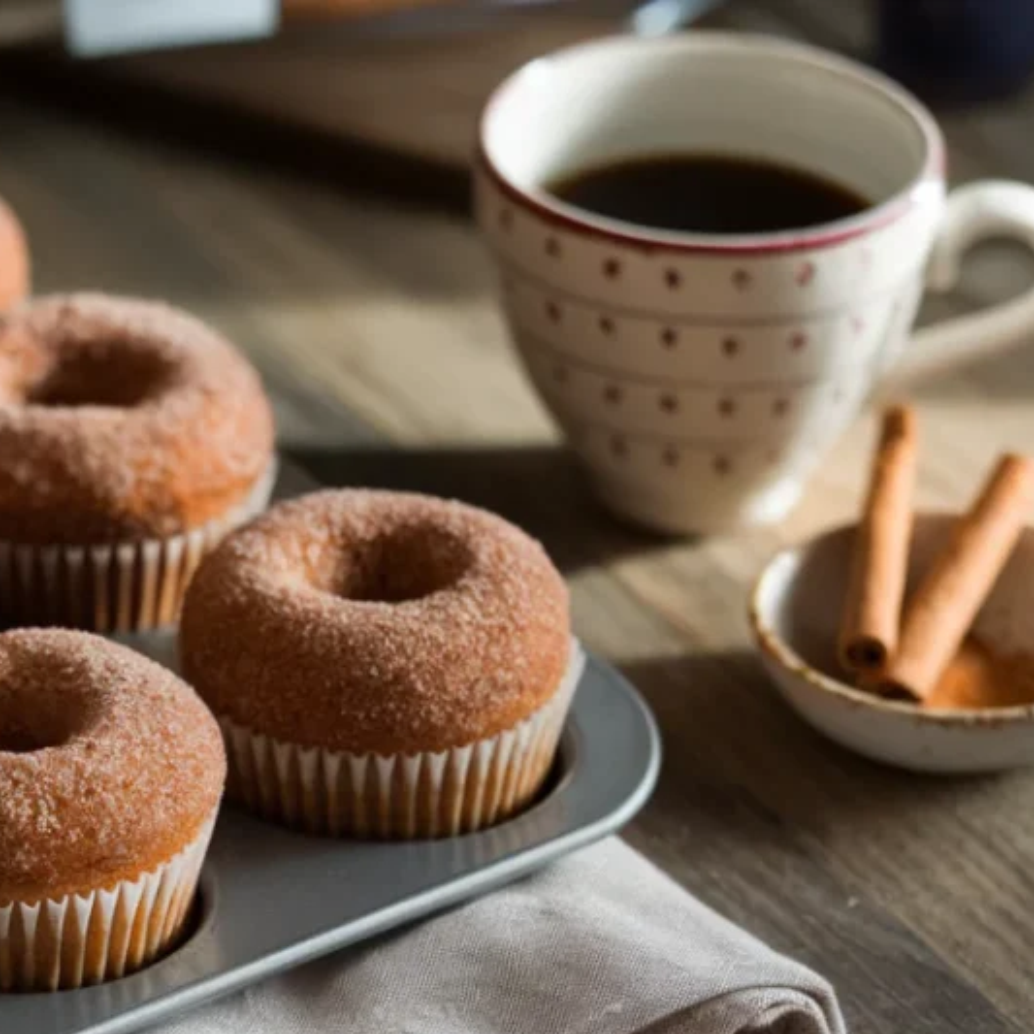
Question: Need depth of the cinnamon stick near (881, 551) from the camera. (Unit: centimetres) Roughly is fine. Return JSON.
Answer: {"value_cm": 78}

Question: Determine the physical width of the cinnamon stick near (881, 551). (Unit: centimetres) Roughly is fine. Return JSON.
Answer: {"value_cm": 1}

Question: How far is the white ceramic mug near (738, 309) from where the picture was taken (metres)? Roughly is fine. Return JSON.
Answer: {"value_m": 0.79}

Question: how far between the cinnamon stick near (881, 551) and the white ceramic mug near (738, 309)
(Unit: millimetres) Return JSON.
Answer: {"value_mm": 56}

